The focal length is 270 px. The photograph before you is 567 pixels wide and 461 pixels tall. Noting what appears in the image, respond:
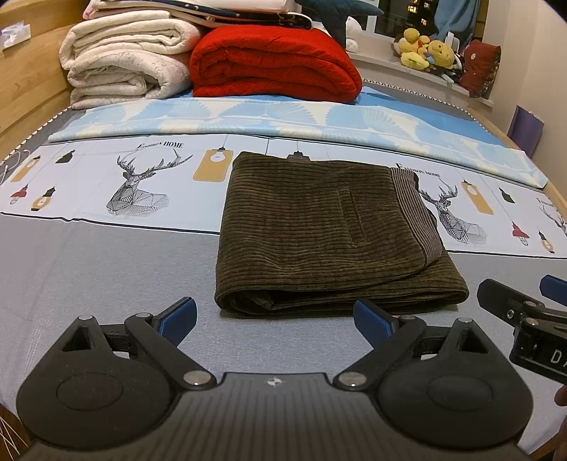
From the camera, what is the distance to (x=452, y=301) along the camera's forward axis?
0.292 metres

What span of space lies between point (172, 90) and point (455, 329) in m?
0.930

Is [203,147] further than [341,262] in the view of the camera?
Yes

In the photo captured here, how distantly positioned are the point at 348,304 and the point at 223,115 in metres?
0.610

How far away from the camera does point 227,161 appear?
1.666 feet

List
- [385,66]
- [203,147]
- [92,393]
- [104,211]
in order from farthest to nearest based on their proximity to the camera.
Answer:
1. [385,66]
2. [203,147]
3. [104,211]
4. [92,393]

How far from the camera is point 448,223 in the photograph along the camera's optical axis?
16.78 inches

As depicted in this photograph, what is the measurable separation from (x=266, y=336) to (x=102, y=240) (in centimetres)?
28.6

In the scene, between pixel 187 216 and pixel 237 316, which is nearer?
pixel 237 316

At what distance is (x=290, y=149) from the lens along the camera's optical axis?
0.561 m

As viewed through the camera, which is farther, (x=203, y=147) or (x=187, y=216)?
(x=203, y=147)

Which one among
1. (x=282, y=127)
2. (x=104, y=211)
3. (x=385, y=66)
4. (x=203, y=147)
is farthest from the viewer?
(x=385, y=66)

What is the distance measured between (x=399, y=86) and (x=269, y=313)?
1.378 m

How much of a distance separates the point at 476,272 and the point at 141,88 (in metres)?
1.043

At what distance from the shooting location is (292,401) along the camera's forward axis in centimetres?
5.3

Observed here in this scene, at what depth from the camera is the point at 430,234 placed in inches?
12.01

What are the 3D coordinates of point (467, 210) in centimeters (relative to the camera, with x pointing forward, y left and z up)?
(46.2, -41.7, 5.7)

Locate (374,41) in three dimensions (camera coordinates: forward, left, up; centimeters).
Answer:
(147.8, -74.1, 147.2)

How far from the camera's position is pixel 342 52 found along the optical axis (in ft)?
2.384

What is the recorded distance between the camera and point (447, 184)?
1.723 ft

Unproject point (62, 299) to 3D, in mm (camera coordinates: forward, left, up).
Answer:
(266, 292, -85)

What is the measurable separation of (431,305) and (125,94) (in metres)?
1.046

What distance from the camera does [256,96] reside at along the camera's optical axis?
2.524 feet
